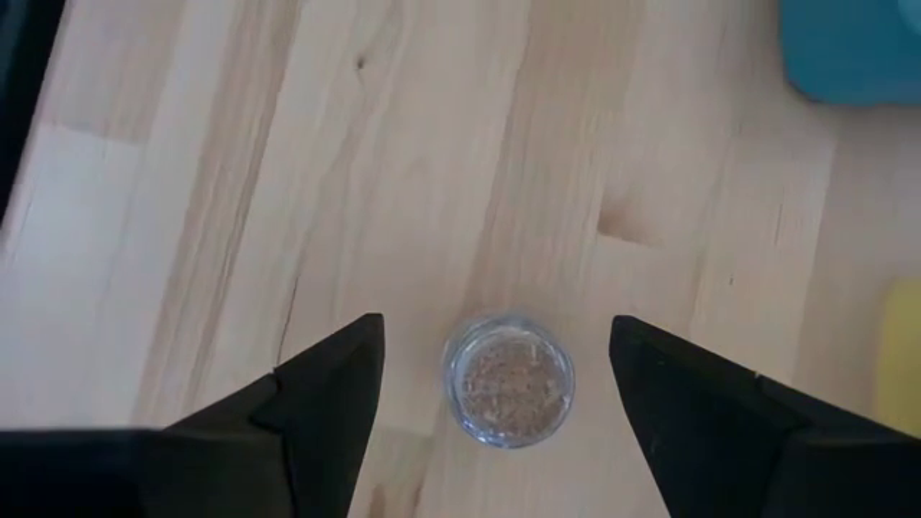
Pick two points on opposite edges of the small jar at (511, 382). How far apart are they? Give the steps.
Actual span: about 3.8 cm
Edges: (443, 382), (573, 382)
Apparent span = 573 - 443 = 130 px
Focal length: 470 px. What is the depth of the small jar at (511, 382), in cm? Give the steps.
Distance from the camera = focal length * actual span / apparent span = 470 * 3.8 / 130 = 13.7 cm
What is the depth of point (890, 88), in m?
0.17
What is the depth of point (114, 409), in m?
0.18
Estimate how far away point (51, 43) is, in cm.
19.3
